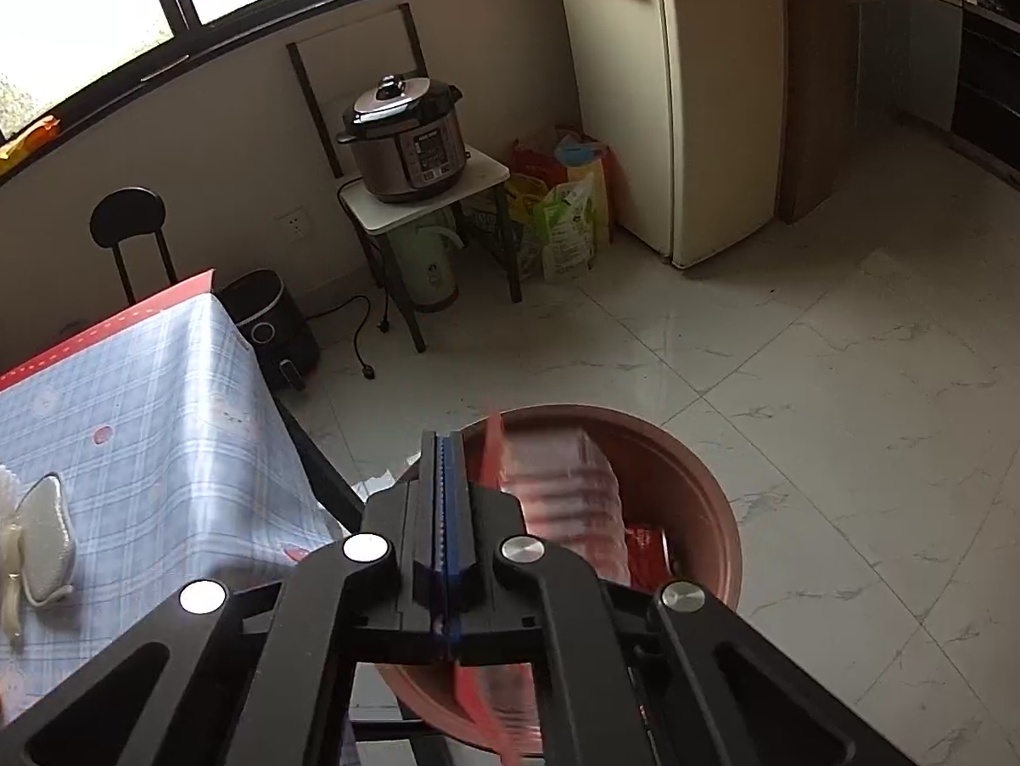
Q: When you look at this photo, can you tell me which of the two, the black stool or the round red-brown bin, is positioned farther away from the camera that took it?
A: The black stool
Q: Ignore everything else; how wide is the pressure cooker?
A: 10.8 inches
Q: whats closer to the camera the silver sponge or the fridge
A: The silver sponge
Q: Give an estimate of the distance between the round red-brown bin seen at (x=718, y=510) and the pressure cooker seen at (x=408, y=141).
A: 39.5 inches
